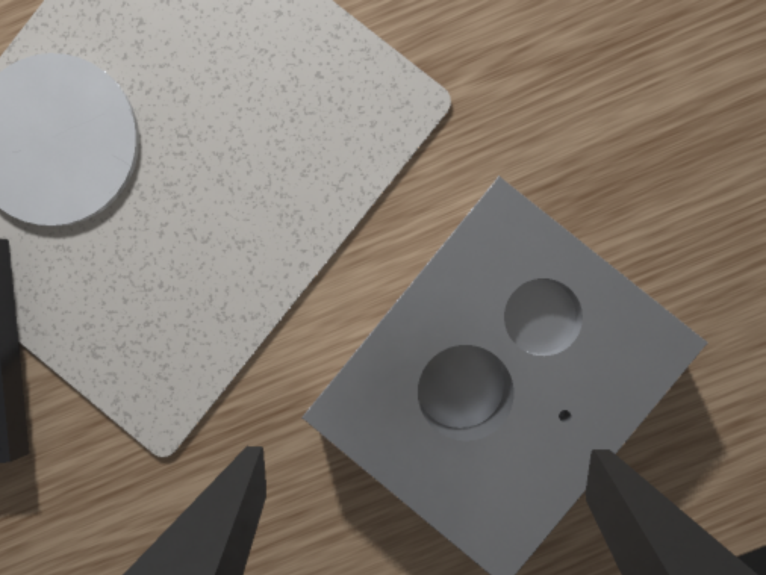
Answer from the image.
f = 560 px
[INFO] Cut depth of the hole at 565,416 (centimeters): 1
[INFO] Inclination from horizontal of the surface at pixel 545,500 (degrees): 0
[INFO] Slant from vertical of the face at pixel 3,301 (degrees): 0
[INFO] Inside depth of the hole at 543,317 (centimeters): 1
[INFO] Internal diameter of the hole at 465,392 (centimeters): 5
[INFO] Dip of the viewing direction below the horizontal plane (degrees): 88
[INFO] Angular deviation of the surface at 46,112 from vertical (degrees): 90
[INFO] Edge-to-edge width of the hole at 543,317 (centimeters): 4
